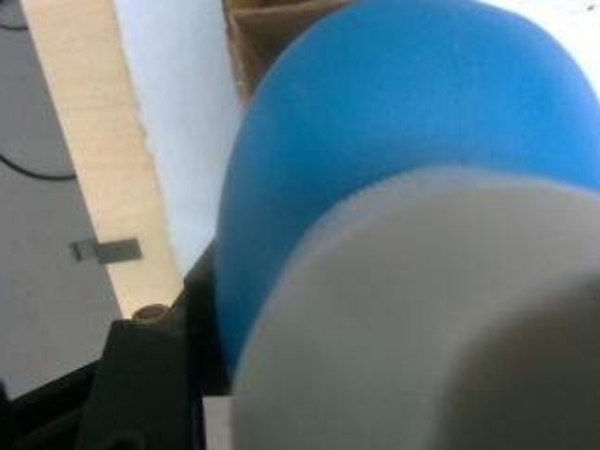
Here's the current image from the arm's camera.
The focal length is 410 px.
Depth reading at the point at x=25, y=289, in centimeters?
Approximately 120.8 cm

Depth reading at the point at x=36, y=379, in centimeters?
Approximately 128.9 cm

Depth reading at the point at x=32, y=218, in centimeters?
Approximately 114.7 cm

Depth reading at the point at x=134, y=225, in centimeters?
Approximately 40.6 cm

